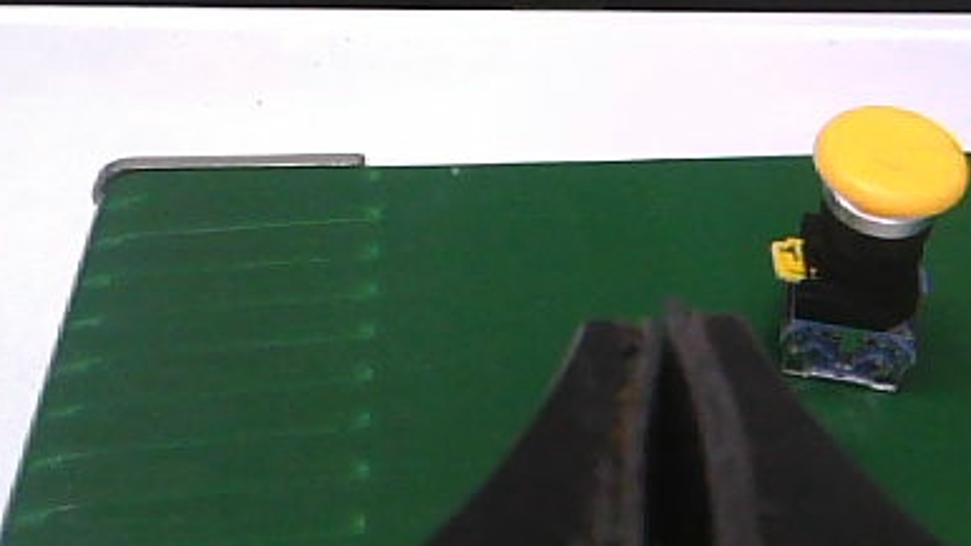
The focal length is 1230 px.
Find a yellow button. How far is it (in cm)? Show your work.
Location: (889, 159)
Edge pixels: (816, 162), (967, 162)
Size in pixels = 967 - 816 = 151 px
True size: about 3.8 cm
Distance from the camera = focal length * true size / size in pixels = 1230 * 3.8 / 151 = 31.0 cm
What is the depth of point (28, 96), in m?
0.50
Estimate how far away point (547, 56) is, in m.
0.56
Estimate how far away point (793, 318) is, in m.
0.34
